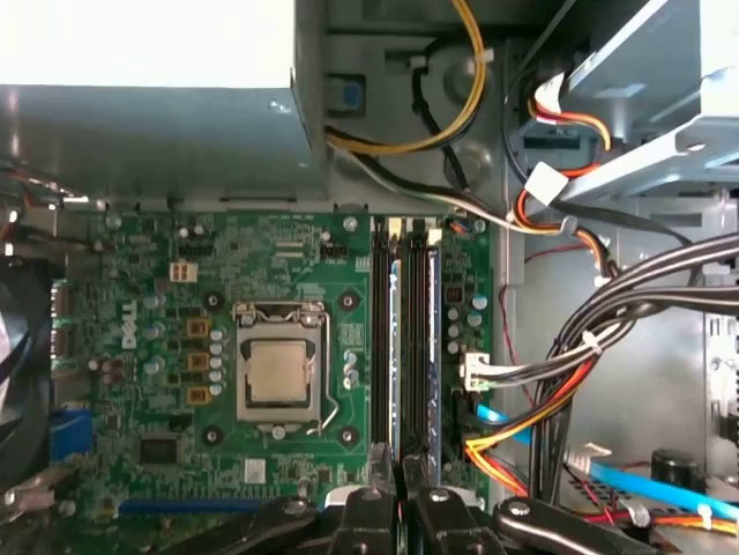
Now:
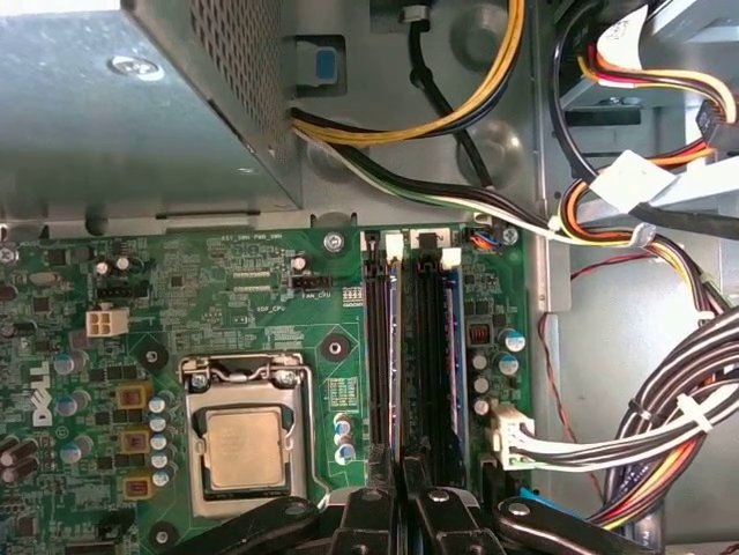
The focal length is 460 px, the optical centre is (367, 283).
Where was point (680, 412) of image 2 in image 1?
[583, 342]
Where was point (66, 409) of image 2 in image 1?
[150, 333]
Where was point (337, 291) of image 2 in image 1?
[351, 260]
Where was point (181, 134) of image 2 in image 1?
[279, 139]
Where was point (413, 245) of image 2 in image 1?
[409, 229]
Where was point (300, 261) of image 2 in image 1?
[327, 235]
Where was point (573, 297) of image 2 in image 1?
[526, 275]
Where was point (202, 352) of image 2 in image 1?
[250, 299]
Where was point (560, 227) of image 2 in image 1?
[513, 219]
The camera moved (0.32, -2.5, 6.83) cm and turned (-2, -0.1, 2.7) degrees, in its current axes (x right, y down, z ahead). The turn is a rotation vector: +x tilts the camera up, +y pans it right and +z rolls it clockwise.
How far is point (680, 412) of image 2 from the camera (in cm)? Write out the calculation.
Match in image 1: (583, 342)
Lens distortion: small
Corrected for the turn = (583, 342) rotated by (2, 0.1, -2.7) degrees = (585, 316)
Parallax in y = 316 - 412 = -96 px
Pixels from centre = 316 - 283 = 33 px
Depth = (focal length · move down - pixels from centre · move ahead) / parallax = (460 · (-2.5) - 33 · 6.83) / (-96) = (-1150 - 225.39) / (-96) = -1375.39 / (-96) = 14.3 cm
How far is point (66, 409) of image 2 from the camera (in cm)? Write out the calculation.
Match in image 1: (150, 333)
Lens distortion: small
Corrected for the turn = (150, 333) rotated by (2, 0.1, -2.7) degrees = (154, 327)
Parallax in x = 154 - 66 = 88 px
Pixels from centre = 154 - 367 = -213 px
Depth = (focal length · move right - pixels from centre · move ahead) / parallax = (460 · 0.32 - (-213) · 6.83) / 88 = (147.2 - (-1454.79)) / 88 = 1601.99 / 88 = 18.2 cm
